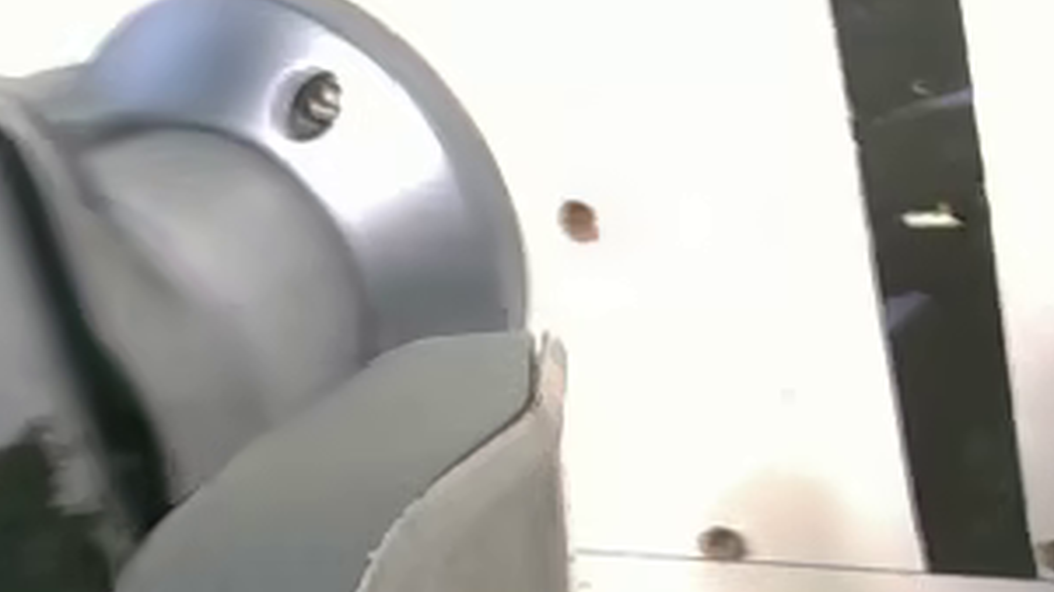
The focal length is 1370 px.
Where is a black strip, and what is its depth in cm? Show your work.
Position in the image: (915, 127)
Edge pixels: (853, 122), (971, 105)
Apparent size = sqrt((971 - 853)^2 + (122 - 105)^2) = 119 px
Actual size: about 1.8 cm
Distance from the camera = focal length * actual size / apparent size = 1370 * 1.8 / 119 = 20.7 cm
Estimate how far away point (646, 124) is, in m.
0.231
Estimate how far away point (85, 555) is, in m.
0.196
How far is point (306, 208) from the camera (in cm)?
24.3
